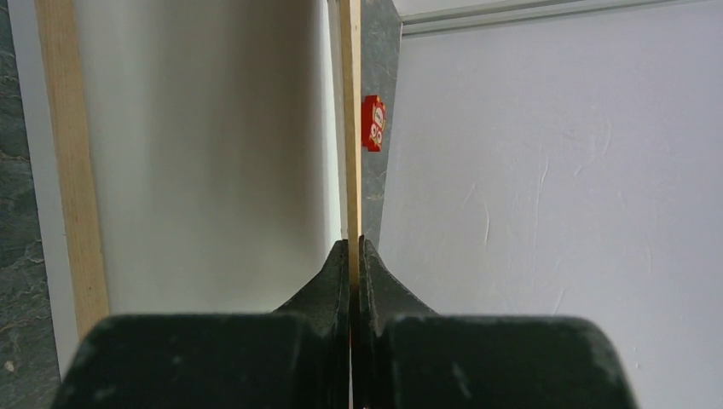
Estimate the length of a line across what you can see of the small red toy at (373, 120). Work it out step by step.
Actual span ≈ 7.5 cm
Opposite edges: (373, 95), (373, 151)
Span in the image = 151 - 95 = 56 px
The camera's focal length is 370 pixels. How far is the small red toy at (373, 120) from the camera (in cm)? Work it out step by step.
Depth = focal length × actual span / span in the image = 370 × 7.5 / 56 = 49.6 cm
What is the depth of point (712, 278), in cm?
46.4
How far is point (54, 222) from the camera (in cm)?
18.0
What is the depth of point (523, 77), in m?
0.60
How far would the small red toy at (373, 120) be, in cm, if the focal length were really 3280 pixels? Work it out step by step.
Depth = focal length × actual span / span in the image = 3280 × 7.5 / 56 = 439.3 cm
